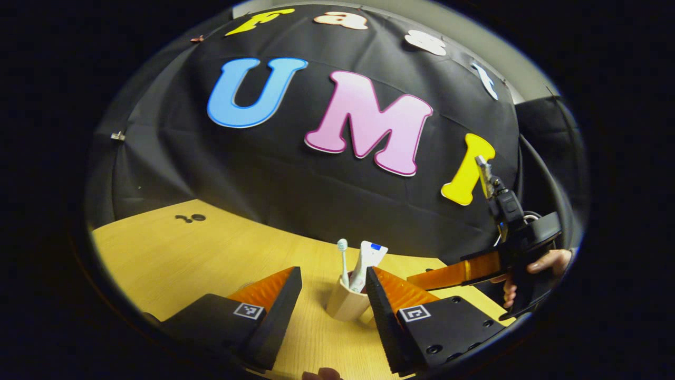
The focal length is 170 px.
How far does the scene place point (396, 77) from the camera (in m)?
0.40

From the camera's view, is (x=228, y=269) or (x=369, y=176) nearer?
(x=228, y=269)

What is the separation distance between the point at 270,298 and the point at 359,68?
62.4 cm

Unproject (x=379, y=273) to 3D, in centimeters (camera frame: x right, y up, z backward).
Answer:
(3.7, -7.8, -13.0)

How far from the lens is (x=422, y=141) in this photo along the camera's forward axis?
461mm

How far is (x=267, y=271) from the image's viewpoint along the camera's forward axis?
32.3 centimetres

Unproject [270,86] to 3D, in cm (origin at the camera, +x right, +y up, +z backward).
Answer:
(-20.3, 37.2, -38.2)

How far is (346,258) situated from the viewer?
510 mm

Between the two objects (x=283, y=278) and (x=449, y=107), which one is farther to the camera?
(x=449, y=107)

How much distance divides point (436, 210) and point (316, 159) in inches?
17.91

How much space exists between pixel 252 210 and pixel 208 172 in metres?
0.23

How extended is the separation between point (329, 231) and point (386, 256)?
237 mm

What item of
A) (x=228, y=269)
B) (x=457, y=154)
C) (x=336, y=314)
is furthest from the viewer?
(x=457, y=154)

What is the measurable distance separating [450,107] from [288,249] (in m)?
0.77

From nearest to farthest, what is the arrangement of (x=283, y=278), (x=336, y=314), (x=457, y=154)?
1. (x=283, y=278)
2. (x=336, y=314)
3. (x=457, y=154)

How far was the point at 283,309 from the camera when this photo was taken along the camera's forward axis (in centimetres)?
8.4

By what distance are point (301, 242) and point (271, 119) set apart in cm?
45.2

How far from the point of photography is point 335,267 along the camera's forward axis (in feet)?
1.43

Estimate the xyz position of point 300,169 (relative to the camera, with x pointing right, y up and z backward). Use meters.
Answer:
(-0.106, 0.086, -0.479)

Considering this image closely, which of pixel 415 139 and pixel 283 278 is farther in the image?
pixel 415 139

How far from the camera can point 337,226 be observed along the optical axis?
54.6 centimetres

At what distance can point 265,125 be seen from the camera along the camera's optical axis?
0.42 meters

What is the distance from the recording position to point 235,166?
47.1cm
